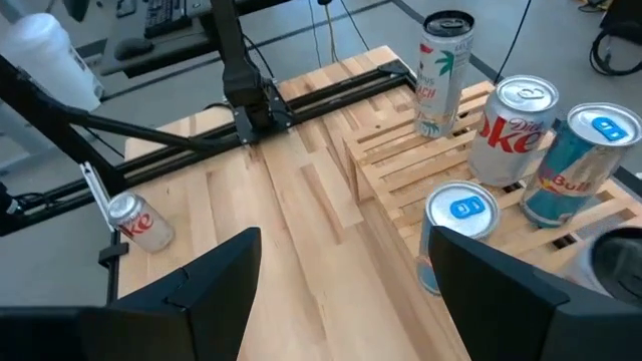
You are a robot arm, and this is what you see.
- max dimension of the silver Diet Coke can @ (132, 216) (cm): 12.8
